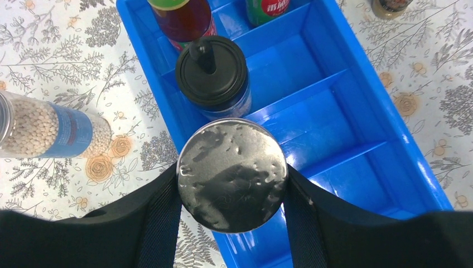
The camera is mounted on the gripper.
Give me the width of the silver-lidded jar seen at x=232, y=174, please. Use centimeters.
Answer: approx. 5.4 centimeters
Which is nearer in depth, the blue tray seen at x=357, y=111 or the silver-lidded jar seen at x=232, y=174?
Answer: the silver-lidded jar
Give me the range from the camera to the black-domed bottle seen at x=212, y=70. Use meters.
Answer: approx. 0.191 meters
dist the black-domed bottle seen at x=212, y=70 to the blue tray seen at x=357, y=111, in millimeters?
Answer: approx. 168 millimeters
